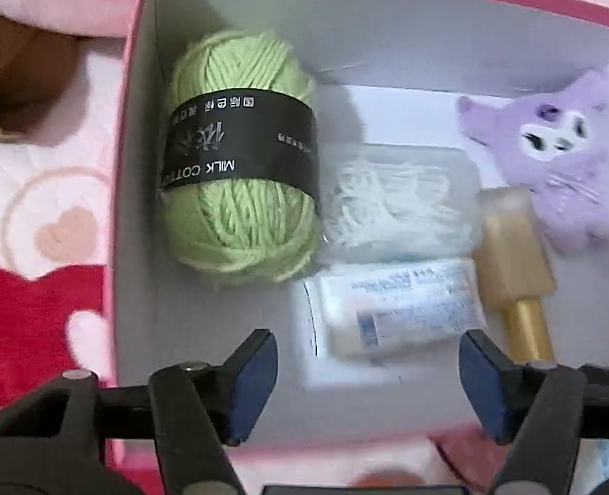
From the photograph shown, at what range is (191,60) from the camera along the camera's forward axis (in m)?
0.23

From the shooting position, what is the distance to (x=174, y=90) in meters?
0.24

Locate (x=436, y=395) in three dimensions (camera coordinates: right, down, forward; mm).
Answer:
(70, 81, 276)

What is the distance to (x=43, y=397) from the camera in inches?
3.47

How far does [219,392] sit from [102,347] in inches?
6.71

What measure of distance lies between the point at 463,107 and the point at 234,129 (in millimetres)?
162

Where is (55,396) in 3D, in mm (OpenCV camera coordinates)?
(-47, 28, 89)

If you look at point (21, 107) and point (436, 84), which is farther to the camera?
point (436, 84)

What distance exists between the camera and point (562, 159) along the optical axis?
0.964ft

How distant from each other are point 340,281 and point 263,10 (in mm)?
142

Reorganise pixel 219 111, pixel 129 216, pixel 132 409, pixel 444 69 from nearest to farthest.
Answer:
pixel 132 409
pixel 129 216
pixel 219 111
pixel 444 69

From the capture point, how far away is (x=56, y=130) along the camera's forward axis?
280mm

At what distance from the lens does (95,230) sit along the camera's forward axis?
10.55 inches

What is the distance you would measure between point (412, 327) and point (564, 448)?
0.648 ft

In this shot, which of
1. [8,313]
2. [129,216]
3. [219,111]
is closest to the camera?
[129,216]

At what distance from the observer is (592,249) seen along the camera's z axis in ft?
1.03

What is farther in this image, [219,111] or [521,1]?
[521,1]

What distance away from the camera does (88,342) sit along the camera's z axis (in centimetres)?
25.0

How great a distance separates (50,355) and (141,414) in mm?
181

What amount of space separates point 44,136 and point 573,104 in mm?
323

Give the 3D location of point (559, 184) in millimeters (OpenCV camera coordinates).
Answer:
(154, -38, 296)

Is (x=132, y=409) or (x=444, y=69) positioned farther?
(x=444, y=69)

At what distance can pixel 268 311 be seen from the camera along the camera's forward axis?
0.899 ft
